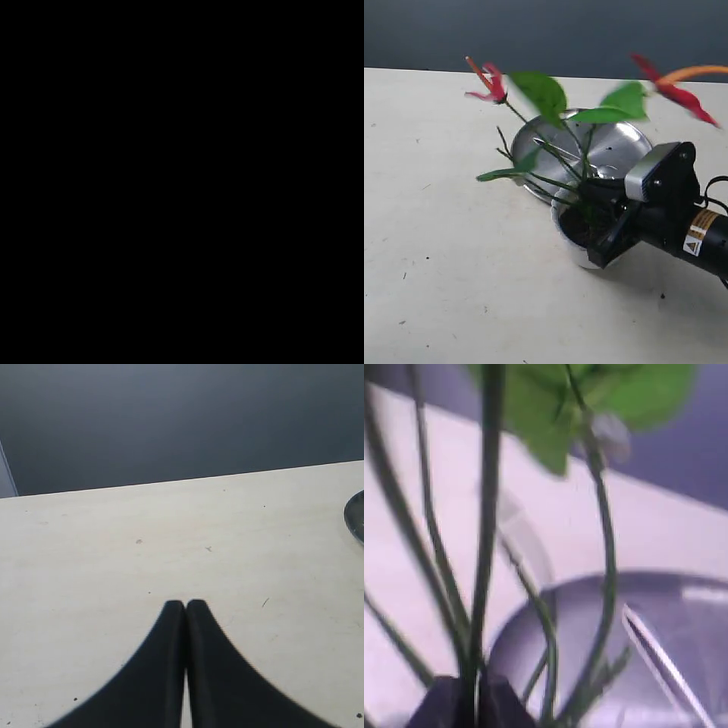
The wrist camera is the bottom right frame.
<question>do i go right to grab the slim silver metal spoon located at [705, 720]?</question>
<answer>yes</answer>
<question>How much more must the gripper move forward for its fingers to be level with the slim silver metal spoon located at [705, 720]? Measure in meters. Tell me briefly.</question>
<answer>About 0.128 metres along the axis.</answer>
